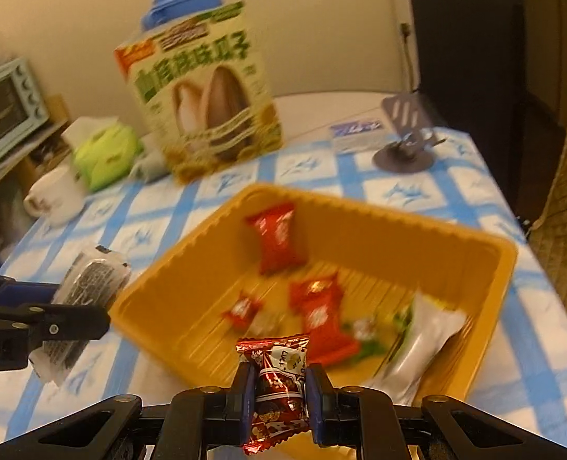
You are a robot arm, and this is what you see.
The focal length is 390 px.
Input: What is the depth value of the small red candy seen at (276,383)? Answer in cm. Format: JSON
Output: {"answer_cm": 13.0}
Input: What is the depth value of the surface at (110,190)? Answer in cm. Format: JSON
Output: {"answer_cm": 68.4}
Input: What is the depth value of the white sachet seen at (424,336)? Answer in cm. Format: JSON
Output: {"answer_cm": 26.4}
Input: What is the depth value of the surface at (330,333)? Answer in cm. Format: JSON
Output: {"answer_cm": 28.6}
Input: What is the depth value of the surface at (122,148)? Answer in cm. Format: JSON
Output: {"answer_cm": 70.1}
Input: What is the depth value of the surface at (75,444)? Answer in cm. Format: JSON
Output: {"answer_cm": 6.6}
